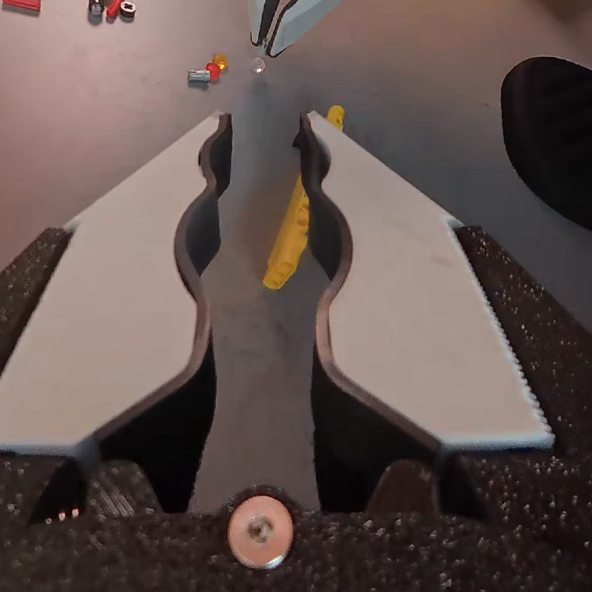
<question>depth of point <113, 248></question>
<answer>3.6 inches</answer>
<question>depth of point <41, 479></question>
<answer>2.5 inches</answer>
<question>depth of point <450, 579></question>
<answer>2.2 inches</answer>
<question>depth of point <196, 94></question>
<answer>9.7 inches</answer>
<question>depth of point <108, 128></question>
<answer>8.7 inches</answer>
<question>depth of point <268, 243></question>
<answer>9.1 inches</answer>
